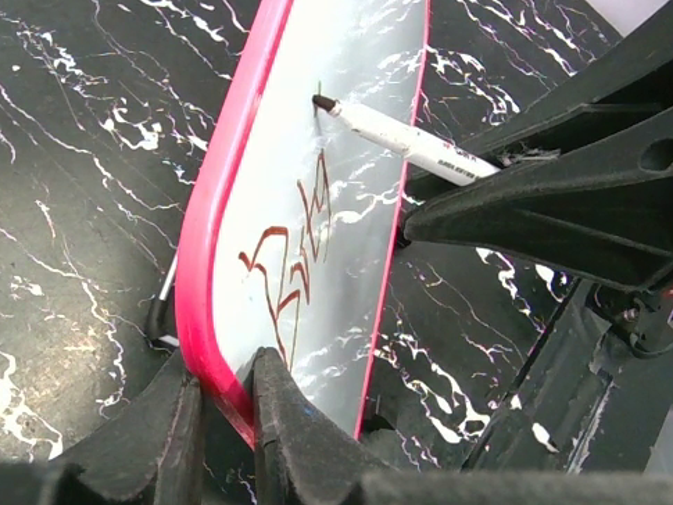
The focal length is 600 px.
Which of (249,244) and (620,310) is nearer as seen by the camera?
(249,244)

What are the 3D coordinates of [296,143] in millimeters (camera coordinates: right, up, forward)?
(-11, 28, 155)

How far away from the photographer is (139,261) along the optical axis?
37.4 cm

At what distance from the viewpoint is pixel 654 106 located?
0.606ft

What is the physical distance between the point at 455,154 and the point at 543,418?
1.119ft

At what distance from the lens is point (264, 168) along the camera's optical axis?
12.8 cm

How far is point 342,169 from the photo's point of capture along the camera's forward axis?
0.21 meters

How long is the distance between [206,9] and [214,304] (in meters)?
0.43

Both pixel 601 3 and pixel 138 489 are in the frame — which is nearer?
pixel 138 489

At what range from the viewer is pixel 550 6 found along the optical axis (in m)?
0.70

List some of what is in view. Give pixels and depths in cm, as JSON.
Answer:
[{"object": "marker", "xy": [410, 142], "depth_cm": 18.7}]

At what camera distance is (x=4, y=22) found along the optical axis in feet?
1.29

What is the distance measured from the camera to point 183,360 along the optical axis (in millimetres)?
120

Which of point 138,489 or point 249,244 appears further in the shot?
point 249,244

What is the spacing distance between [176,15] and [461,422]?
1.227 ft

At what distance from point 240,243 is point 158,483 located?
57 mm

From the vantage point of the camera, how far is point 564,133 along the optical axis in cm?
19.4

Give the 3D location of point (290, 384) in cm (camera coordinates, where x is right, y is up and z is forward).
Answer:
(-0.9, -2.5, 11.2)
